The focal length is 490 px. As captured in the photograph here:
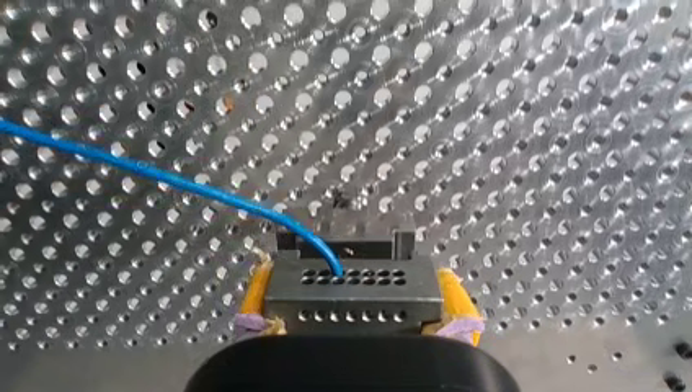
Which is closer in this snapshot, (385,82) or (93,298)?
(385,82)

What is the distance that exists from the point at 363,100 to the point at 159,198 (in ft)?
0.42

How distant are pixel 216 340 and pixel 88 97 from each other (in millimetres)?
166

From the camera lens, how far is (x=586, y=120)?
0.25 m

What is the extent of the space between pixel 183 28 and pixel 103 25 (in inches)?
1.48

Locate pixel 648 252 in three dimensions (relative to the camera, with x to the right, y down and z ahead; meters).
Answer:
(0.175, 0.025, 0.287)

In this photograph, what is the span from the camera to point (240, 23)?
0.23 m

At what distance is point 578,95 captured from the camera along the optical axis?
24.5cm

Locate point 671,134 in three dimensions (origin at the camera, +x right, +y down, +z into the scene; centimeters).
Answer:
(16.6, -3.9, 25.3)

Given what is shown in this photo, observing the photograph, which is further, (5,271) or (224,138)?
(5,271)

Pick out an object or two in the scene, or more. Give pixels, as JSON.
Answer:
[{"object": "thin blue cable", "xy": [162, 178]}, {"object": "dark connector block", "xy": [351, 298]}]

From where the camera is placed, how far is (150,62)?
0.24 m

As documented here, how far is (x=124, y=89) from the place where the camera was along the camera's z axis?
9.82 inches

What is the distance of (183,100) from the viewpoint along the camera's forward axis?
249mm

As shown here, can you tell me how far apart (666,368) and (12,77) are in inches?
16.70

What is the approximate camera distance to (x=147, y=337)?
0.32 m

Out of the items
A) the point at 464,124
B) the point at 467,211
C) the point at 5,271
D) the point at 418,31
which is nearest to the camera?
the point at 418,31

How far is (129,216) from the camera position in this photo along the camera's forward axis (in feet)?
0.92
